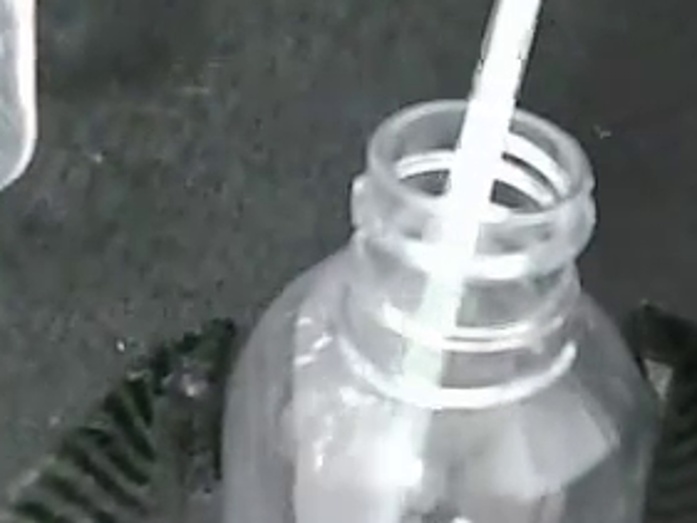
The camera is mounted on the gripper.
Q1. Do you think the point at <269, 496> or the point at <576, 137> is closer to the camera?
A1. point at <269, 496>

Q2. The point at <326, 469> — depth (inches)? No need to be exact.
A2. 4

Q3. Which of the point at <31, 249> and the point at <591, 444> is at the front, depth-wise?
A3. point at <591, 444>

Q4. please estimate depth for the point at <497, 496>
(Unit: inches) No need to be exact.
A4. 4

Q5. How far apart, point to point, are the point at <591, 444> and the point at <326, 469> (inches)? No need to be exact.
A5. 1

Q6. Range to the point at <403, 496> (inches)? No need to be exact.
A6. 4

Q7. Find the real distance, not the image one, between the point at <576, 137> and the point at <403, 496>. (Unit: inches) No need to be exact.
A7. 2

